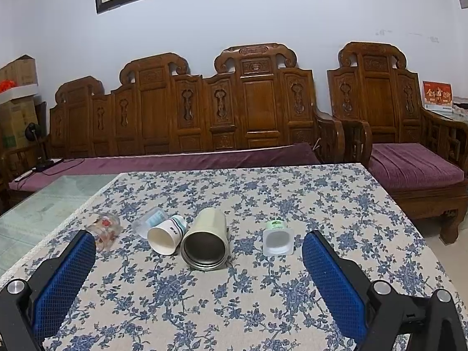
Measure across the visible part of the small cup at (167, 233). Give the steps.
Physical size ≈ 6.3 cm
Endpoints: (161, 222), (176, 248)
Size in the image = √((176 − 161)² + (248 − 222)²) = 30 px
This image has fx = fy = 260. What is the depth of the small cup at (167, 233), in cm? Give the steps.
Distance from the camera = focal length × physical size / size in the image = 260 × 6.3 / 30 = 54.6 cm
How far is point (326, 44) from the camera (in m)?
1.357
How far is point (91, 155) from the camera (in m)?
1.912
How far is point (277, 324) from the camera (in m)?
0.324
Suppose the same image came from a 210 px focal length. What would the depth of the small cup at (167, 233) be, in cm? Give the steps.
Distance from the camera = focal length × physical size / size in the image = 210 × 6.3 / 30 = 44.1 cm
